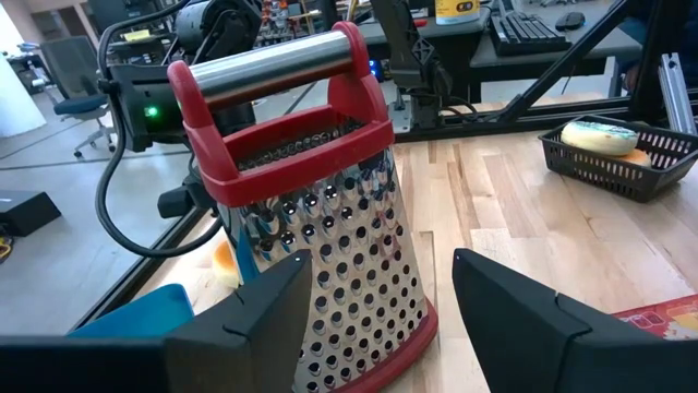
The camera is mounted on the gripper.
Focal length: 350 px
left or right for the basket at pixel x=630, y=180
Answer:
right
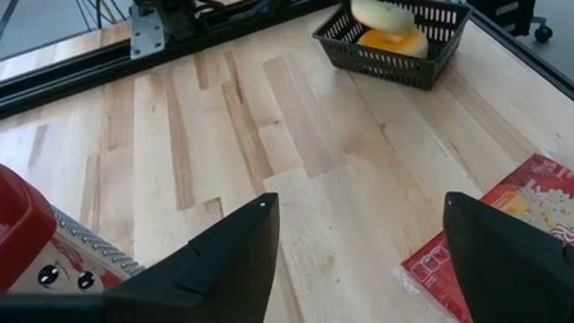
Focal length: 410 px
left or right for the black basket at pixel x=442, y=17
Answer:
right
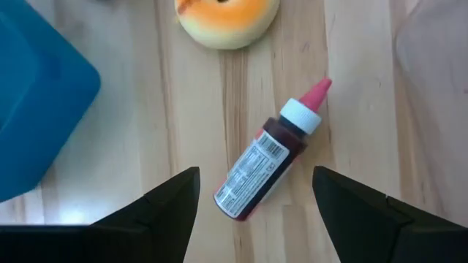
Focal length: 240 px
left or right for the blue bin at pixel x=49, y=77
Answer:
left
